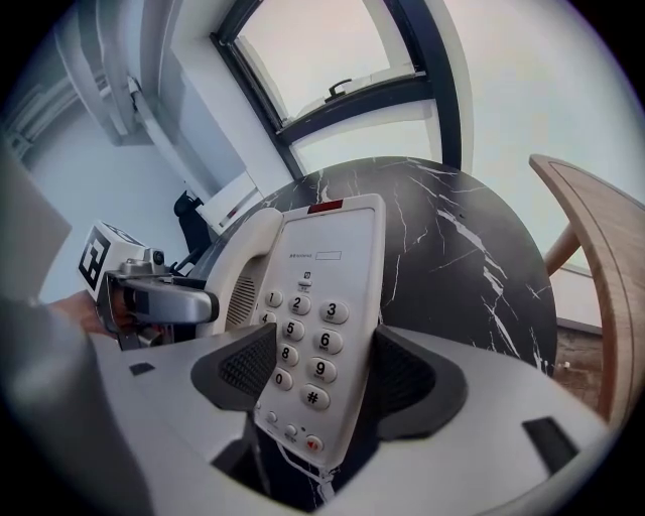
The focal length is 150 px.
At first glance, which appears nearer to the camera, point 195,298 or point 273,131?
point 195,298

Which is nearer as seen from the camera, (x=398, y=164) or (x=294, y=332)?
(x=294, y=332)

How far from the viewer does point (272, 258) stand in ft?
0.394

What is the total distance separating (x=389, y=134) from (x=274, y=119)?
66.7 centimetres

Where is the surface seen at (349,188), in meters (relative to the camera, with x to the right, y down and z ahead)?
(0.054, -0.141, 0.310)

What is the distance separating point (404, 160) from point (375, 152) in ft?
1.522

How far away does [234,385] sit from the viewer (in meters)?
0.049

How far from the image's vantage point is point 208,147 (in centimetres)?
77.8

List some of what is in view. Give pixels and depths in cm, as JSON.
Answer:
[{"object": "keypad", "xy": [299, 333], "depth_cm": 9.2}]

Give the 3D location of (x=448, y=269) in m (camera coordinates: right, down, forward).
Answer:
(0.120, 0.014, 0.122)

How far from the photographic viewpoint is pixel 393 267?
0.496 ft

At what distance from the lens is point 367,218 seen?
0.122 meters

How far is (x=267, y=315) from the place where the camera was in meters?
0.108

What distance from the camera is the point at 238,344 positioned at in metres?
0.059

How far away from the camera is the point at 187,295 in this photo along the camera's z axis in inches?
3.54

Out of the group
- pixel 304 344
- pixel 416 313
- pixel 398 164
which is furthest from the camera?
pixel 398 164

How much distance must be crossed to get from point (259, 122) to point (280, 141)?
0.180m

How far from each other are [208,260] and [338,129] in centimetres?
83.0
